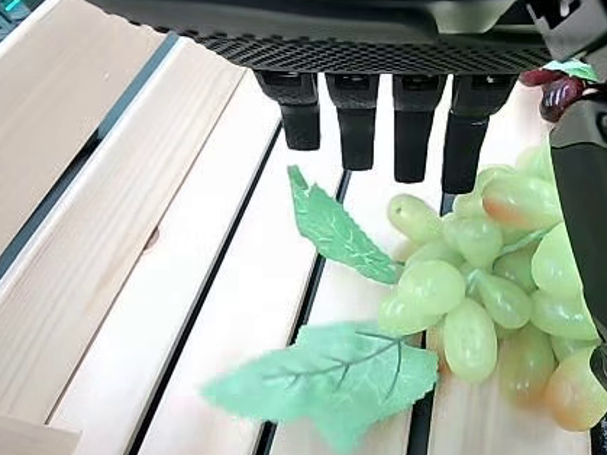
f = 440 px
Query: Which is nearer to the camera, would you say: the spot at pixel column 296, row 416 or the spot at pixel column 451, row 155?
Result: spot at pixel column 451, row 155
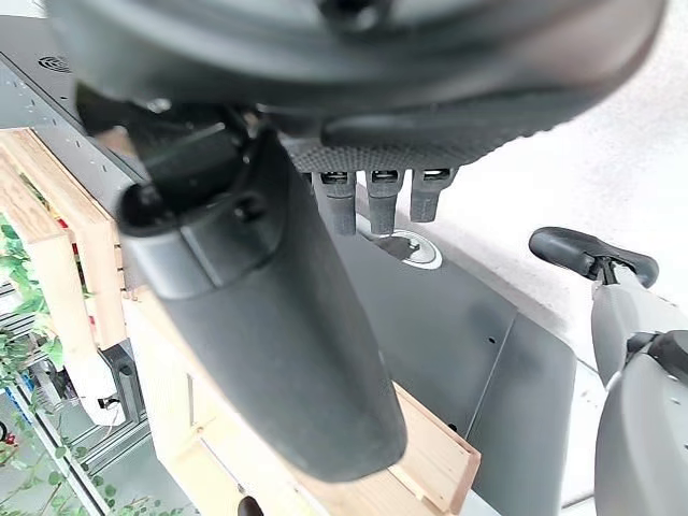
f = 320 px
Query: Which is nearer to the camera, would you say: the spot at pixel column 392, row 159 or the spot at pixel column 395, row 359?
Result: spot at pixel column 392, row 159
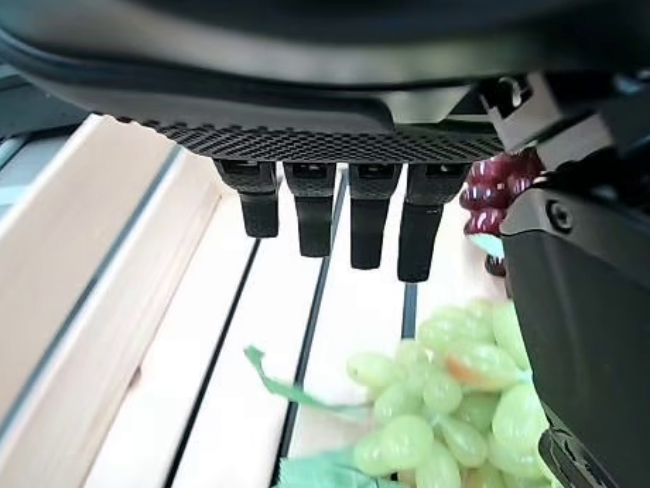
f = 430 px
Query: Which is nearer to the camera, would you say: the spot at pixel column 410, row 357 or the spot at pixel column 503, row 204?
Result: spot at pixel column 410, row 357
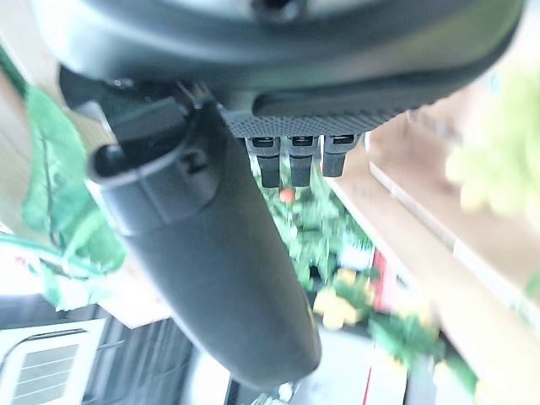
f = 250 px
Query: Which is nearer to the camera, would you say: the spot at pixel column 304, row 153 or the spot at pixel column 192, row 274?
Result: spot at pixel column 192, row 274
